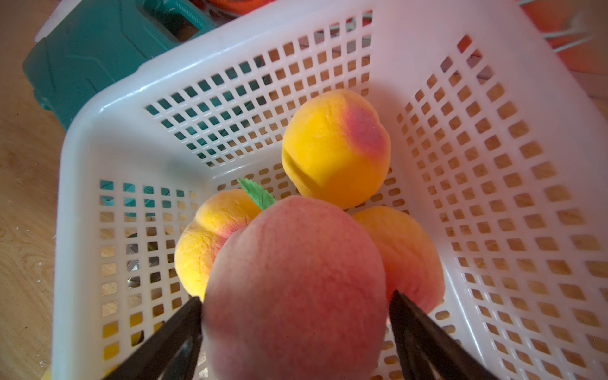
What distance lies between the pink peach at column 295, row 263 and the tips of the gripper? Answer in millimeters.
30 millimeters
